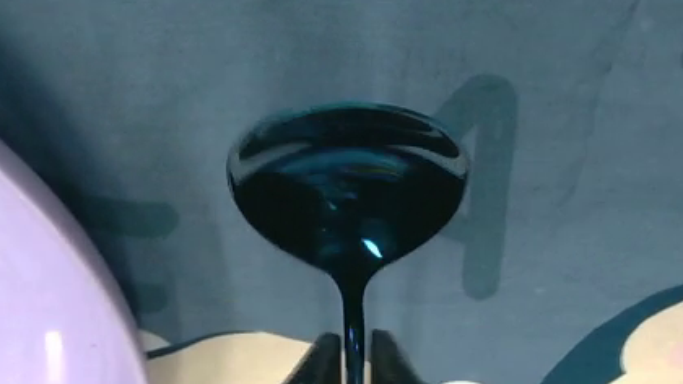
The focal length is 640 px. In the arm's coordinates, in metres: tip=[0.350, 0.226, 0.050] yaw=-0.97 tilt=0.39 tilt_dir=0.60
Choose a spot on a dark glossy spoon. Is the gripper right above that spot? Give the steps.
Dark glossy spoon: at (347, 186)
Going straight down, the gripper lands at: (356, 281)
Error right in the picture ≈ -0.001 m
Error up in the picture ≈ 0.039 m
Picture right, in the arm's axes = (cos(yaw), sin(yaw)) = (cos(-0.97), sin(-0.97)) = (0.565, -0.825)
Picture up, in the arm's axes = (-sin(yaw), cos(yaw)) = (0.825, 0.565)
Move = error right × picture right + error up × picture up = -0.001 × (0.565, -0.825) + 0.039 × (0.825, 0.565) = (0.032, 0.023) m
Goal = tip + move = (0.350, 0.226) + (0.032, 0.023) = (0.382, 0.249) m
Length of the move = √(0.032² + 0.023²) = 0.039 m
Lined up (within 0.02 m)? 0.039 ≥ 0.02, so no
